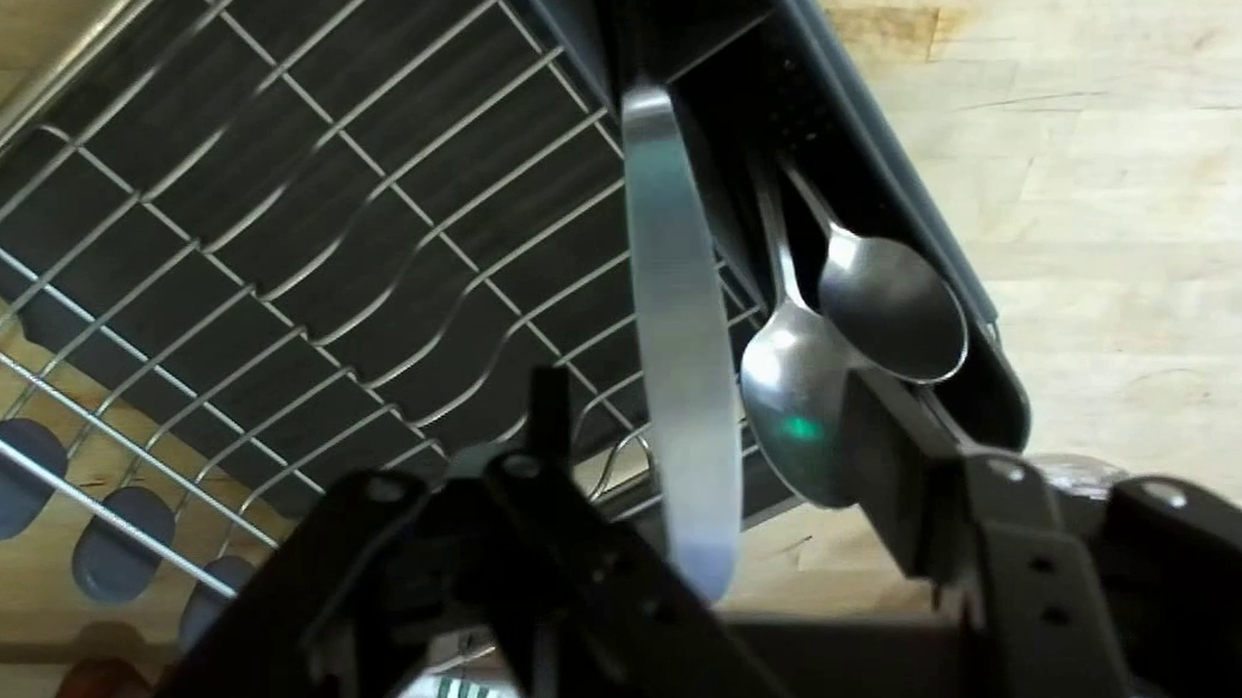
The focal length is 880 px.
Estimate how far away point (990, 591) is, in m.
0.09
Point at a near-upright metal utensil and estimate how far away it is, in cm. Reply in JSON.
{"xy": [889, 306], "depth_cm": 25.9}
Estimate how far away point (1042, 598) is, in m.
0.09
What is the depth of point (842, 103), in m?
0.24
